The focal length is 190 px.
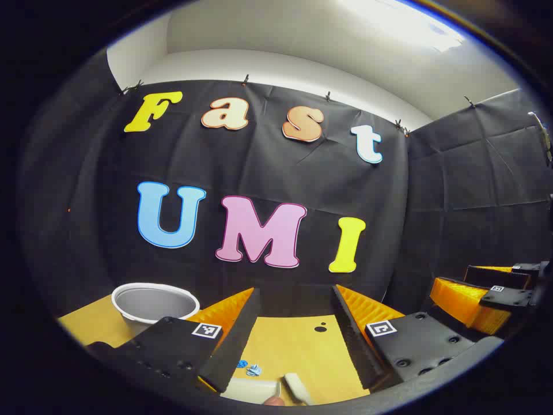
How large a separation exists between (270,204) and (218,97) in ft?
1.969

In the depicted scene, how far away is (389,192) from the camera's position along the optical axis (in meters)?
0.726

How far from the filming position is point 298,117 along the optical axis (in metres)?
0.700

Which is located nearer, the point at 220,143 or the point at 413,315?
the point at 413,315

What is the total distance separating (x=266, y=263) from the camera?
2.085ft

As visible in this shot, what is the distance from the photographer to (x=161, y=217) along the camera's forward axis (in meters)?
0.593

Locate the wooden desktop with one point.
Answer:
[298,351]

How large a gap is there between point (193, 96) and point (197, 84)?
0.108m

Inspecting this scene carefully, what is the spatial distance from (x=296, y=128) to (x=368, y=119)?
0.421 m

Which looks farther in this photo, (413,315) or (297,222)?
(297,222)

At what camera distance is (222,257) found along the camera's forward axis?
0.616 metres

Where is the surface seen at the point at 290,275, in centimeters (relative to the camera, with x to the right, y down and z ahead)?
(4.7, 29.3, 64.4)

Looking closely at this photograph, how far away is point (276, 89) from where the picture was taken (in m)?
0.698

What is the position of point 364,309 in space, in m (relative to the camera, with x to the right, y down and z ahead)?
(0.053, 0.072, 0.085)

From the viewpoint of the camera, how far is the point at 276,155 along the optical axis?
0.672 m

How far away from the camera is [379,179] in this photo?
0.724 m

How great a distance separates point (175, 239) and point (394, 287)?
1000mm
